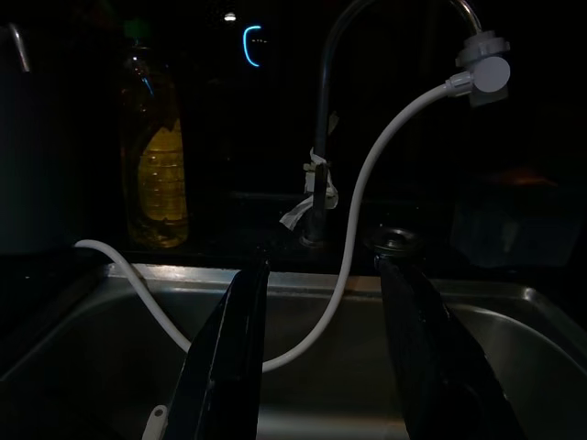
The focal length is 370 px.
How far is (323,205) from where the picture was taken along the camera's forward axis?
16.57 inches

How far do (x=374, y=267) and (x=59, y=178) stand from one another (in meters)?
0.383

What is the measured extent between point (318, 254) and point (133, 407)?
0.926 feet

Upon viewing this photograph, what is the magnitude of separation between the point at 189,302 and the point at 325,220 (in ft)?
0.610

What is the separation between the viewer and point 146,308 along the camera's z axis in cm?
42.8

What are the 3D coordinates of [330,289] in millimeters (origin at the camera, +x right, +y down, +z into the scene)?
(43, 91, 444)

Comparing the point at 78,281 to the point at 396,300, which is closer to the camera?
the point at 396,300

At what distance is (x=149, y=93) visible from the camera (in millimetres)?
417

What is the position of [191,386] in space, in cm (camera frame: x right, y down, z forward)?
(-1.8, 2.9, 6.3)

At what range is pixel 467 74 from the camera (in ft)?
1.037

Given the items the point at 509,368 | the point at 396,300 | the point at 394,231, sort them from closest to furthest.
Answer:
the point at 396,300
the point at 509,368
the point at 394,231

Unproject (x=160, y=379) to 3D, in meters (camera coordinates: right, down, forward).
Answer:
(-0.161, 0.199, 0.444)

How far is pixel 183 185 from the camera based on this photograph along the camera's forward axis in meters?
0.460

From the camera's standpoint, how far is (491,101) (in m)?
0.333

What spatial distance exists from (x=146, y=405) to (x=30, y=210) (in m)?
0.262

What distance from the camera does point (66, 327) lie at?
371 mm

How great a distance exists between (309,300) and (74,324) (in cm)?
25.1

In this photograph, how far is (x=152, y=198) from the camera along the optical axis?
46.6cm

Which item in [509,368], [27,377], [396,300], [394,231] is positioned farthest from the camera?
[394,231]

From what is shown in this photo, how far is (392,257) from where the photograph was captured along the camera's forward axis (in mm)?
472

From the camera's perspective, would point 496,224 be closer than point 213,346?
No

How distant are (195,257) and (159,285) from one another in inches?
2.11
